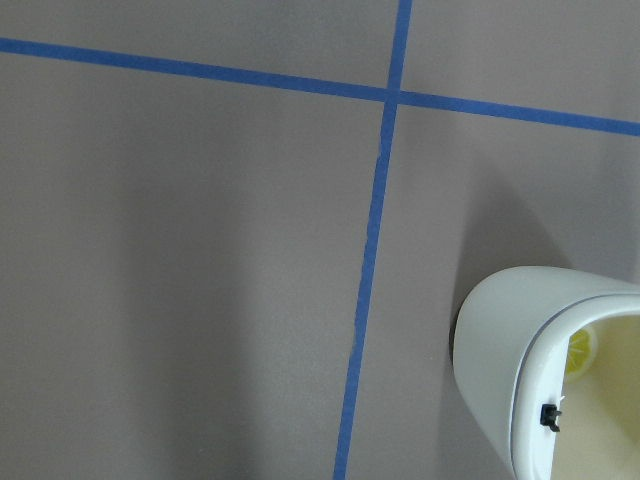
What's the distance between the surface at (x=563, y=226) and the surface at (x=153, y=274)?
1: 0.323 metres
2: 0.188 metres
1: 0.323 metres
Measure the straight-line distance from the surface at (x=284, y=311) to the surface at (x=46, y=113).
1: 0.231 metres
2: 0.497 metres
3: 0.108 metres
1: 0.231 metres
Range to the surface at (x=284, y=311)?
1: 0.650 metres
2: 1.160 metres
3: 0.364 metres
3: 0.364 metres
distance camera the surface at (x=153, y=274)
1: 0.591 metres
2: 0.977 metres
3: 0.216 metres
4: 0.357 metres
4: 0.357 metres
